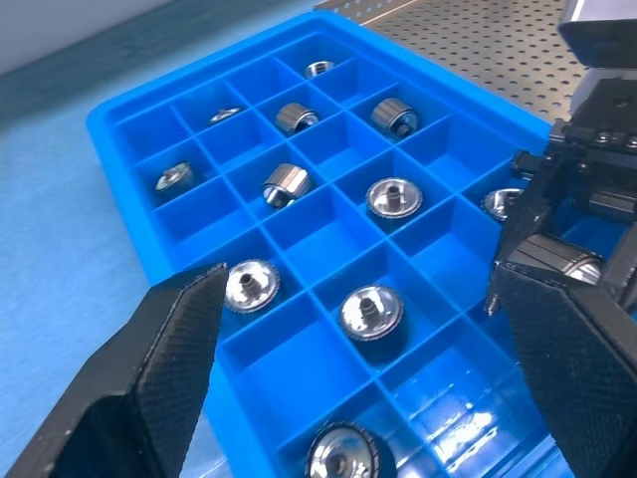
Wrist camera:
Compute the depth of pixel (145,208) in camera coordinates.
0.247 m
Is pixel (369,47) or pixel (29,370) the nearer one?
Pixel (29,370)
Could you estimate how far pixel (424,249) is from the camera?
0.242 m
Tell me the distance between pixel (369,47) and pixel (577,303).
0.291 m
